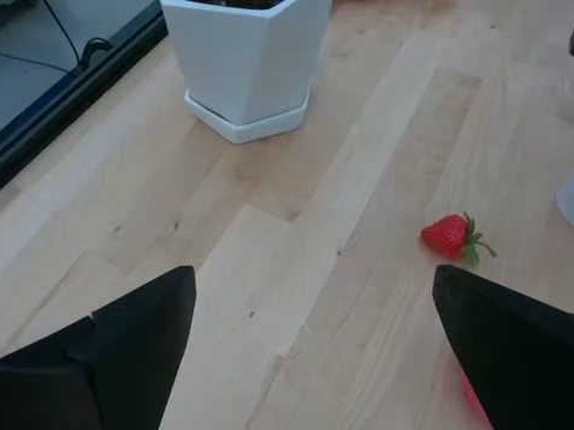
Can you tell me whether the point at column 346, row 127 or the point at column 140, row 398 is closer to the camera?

The point at column 140, row 398 is closer.

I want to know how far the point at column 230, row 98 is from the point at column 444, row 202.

Approximately 20.7 centimetres.

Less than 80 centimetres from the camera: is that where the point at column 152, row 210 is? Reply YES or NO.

YES

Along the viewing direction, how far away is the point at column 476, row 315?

I'd estimate 8.6 centimetres.

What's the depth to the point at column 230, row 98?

Roughly 33.4 centimetres from the viewpoint.

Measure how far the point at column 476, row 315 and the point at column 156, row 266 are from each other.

I get 27.1 centimetres.

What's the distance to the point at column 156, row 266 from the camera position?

Depth: 31.2 centimetres.

